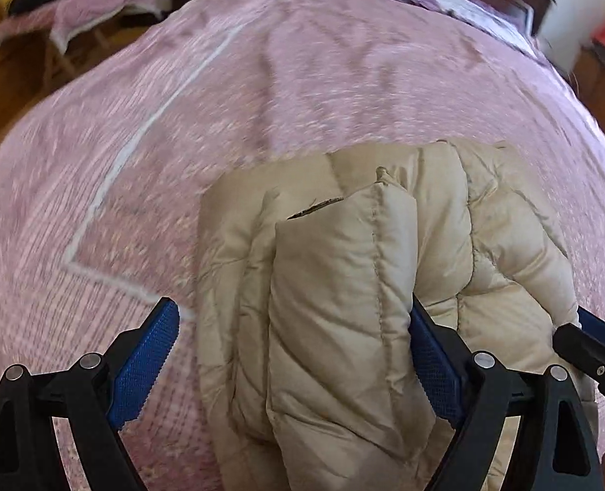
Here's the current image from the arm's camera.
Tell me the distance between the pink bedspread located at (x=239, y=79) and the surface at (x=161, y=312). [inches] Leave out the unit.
14.3

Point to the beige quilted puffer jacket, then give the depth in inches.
(x=338, y=301), 3.9 in

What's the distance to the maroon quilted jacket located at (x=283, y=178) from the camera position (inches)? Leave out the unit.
not in this picture

